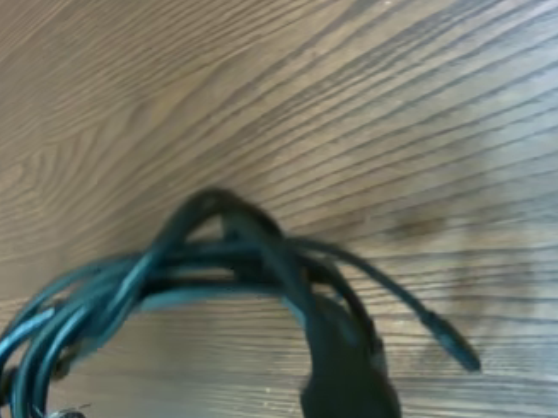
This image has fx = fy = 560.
the point at (x=65, y=355) distance from lens: 16.5 cm
dist the point at (x=45, y=331) to the point at (x=244, y=123): 19.4 cm
distance from camera to the point at (x=381, y=316): 29.2 cm
